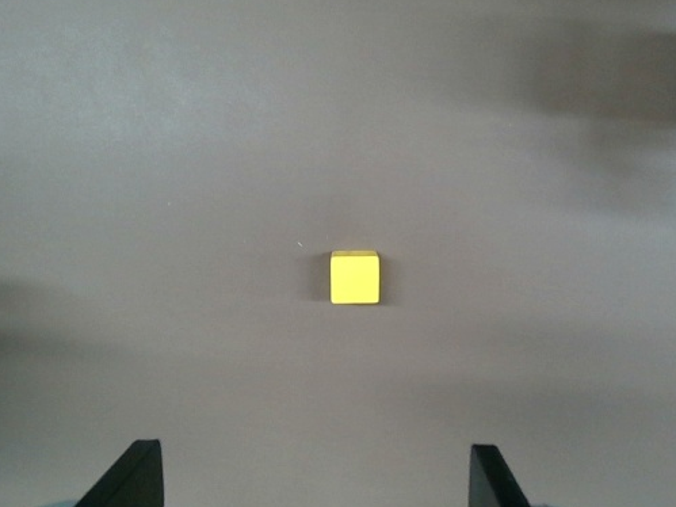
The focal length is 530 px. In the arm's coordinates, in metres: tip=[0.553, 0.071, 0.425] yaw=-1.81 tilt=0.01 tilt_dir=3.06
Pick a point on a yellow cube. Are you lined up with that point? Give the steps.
Yellow cube: at (354, 267)
Going straight down, the gripper lands at: (341, 279)
Error right in the picture ≈ 0.014 m
Error up in the picture ≈ 0.012 m
Picture right, in the arm's axes = (cos(yaw), sin(yaw)) = (cos(-1.81), sin(-1.81)) = (-0.237, -0.972)
Picture up, in the arm's axes = (-sin(yaw), cos(yaw)) = (0.972, -0.237)
Move = error right × picture right + error up × picture up = 0.014 × (-0.237, -0.972) + 0.012 × (0.972, -0.237) = (0.008, -0.016) m
New position = tip + move = (0.553, 0.071) + (0.008, -0.016) = (0.561, 0.055) m
Length of the move = √(0.008² + (-0.016)²) = 0.018 m
Lined up (within 0.02 m)? 0.018 < 0.02, so yes
